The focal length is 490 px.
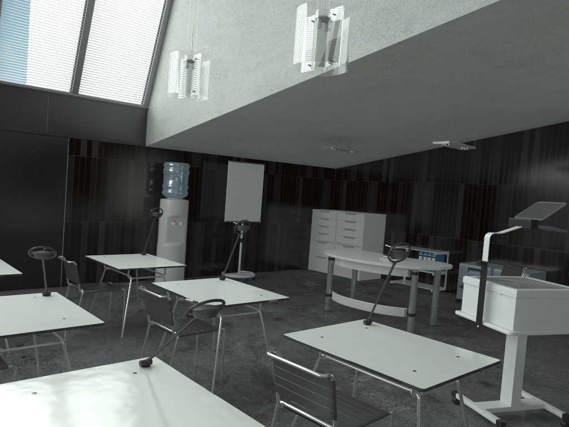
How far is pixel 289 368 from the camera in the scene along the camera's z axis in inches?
88.8

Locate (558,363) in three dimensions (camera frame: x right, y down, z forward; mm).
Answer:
(2567, 1410, 4623)

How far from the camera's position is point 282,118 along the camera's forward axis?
235 inches

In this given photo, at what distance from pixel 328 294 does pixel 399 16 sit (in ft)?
11.2

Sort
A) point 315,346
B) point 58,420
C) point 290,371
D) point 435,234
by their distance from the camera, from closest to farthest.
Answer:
point 58,420 → point 290,371 → point 315,346 → point 435,234

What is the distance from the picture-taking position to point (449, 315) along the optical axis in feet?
20.8

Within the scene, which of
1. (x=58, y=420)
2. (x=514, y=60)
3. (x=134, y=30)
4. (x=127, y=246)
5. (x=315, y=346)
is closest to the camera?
(x=58, y=420)

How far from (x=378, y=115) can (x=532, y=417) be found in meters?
3.69

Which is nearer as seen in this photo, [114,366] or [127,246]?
[114,366]

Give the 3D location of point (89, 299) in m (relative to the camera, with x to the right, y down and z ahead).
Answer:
(-2.37, 1.04, 5.99)

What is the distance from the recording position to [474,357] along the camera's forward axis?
2529 millimetres

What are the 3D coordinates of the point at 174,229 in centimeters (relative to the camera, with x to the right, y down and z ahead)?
(-159, 23, 710)

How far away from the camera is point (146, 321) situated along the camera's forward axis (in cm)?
517

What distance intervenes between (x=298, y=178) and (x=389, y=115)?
3353 mm

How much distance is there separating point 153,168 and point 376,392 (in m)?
4.87

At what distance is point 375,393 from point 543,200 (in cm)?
455

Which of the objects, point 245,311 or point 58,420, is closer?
point 58,420

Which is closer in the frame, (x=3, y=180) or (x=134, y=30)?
(x=3, y=180)

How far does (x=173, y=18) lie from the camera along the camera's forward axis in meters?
6.71

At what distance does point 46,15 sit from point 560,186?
273 inches

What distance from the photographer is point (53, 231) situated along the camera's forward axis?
644 cm

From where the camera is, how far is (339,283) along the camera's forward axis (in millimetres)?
8181

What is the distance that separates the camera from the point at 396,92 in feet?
16.7
